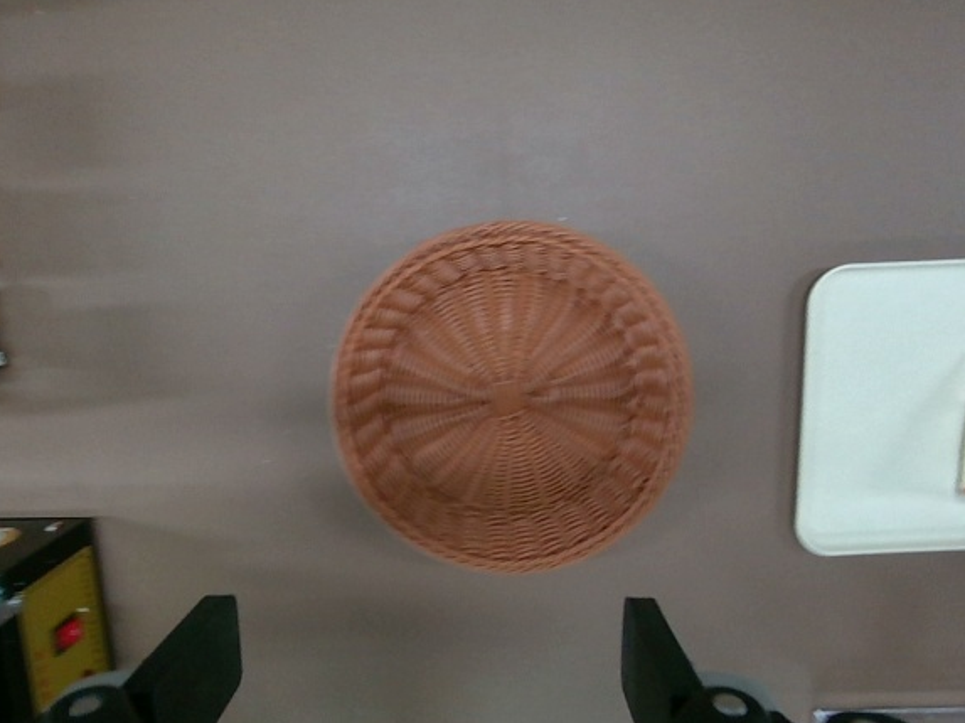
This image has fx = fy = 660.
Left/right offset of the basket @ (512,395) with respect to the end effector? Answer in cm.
Right by 3.9 cm.

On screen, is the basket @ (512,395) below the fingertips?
No.

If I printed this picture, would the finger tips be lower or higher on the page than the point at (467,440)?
Lower.

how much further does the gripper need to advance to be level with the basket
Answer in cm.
41.8 cm.

